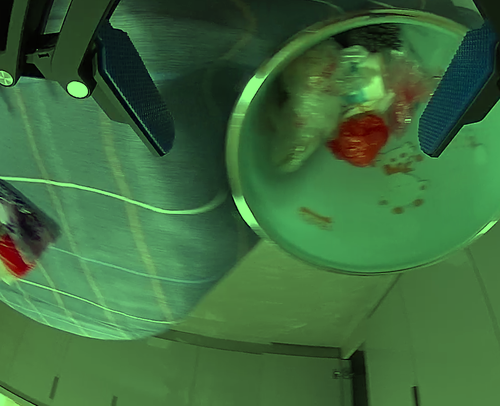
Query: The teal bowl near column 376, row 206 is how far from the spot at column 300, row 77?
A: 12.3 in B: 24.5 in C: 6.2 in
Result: C
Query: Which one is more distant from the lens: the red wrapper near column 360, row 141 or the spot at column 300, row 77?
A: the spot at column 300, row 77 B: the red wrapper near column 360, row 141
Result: B
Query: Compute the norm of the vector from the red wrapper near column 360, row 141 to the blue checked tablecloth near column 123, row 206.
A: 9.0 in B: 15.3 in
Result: A
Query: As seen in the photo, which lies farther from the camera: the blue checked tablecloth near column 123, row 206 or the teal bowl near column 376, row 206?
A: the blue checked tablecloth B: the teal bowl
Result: B
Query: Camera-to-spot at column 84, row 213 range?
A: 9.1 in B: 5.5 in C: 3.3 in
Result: A
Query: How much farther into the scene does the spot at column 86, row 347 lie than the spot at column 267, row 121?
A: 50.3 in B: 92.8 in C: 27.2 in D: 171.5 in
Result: A
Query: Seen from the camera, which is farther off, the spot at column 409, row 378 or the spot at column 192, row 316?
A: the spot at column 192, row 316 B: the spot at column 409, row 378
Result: A
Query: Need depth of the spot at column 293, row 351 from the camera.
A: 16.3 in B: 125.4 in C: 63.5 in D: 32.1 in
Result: C
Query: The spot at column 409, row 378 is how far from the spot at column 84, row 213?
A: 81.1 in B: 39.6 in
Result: B
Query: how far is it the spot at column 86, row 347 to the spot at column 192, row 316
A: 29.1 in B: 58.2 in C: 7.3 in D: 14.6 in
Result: A
